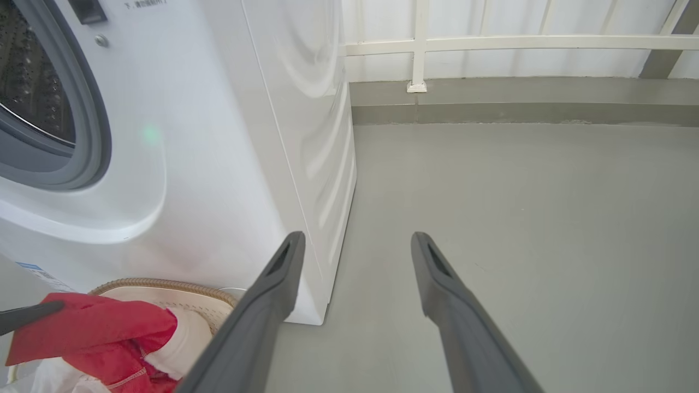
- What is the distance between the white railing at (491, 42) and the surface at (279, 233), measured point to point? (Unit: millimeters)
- 898 mm
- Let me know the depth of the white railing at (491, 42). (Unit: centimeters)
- 80.5 cm
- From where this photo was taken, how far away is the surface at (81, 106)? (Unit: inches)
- 8.4 in
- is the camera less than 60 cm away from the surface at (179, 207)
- yes
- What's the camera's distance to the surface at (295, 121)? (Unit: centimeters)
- 27.1 cm
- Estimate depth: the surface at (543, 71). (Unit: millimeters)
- 913 mm
